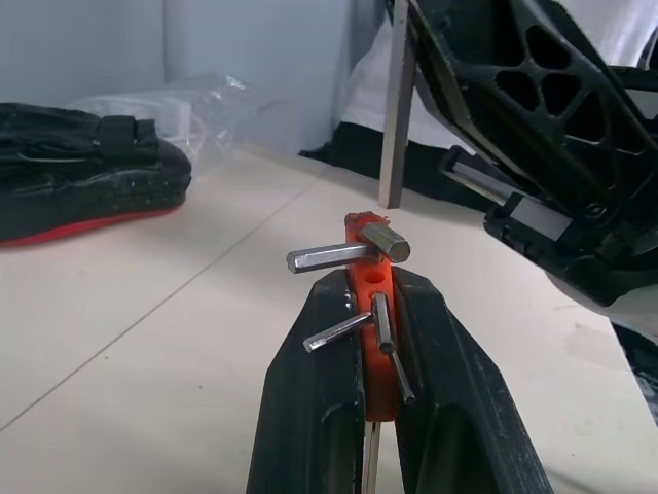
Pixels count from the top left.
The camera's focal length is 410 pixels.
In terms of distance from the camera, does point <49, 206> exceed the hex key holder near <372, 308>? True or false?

true

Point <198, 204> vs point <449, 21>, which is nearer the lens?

point <449, 21>

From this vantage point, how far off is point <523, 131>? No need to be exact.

78mm

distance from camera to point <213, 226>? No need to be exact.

434mm

